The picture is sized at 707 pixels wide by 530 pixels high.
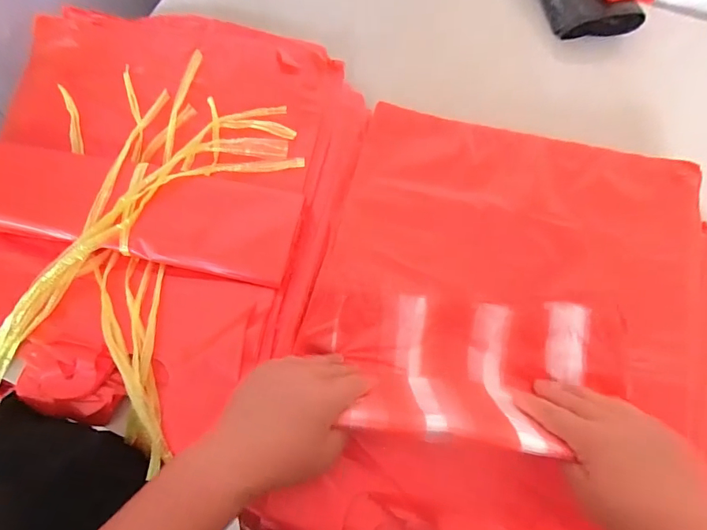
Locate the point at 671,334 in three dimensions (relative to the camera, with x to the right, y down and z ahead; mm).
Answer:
(297, 70, 471)

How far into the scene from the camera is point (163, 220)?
1.482 feet

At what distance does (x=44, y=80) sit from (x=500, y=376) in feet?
2.048

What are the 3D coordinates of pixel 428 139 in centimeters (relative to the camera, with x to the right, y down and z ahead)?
(8.0, -13.9, 54.0)

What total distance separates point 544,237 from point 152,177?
1.364 feet

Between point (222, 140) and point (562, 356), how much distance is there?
42.6 cm

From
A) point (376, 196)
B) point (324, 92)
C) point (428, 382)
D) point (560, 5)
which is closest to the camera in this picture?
point (428, 382)

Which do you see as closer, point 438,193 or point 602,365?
point 602,365

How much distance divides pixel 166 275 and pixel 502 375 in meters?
0.351

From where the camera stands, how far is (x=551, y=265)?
48.3 cm

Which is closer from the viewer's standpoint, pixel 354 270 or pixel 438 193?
pixel 354 270

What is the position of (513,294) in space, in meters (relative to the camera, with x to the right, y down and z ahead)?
(0.152, 0.032, 0.466)

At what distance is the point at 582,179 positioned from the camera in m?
0.521

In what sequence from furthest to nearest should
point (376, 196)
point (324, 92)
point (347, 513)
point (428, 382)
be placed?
point (324, 92) → point (376, 196) → point (428, 382) → point (347, 513)

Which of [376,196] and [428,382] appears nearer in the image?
[428,382]

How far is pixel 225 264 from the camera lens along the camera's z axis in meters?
0.452

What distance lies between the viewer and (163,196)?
0.464 m

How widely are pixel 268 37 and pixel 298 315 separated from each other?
1.133 feet

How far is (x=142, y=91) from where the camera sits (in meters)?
0.532

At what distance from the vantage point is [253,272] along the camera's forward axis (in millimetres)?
459

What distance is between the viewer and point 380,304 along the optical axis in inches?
17.51

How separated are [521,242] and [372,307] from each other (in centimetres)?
17.2

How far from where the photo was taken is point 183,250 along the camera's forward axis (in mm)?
448
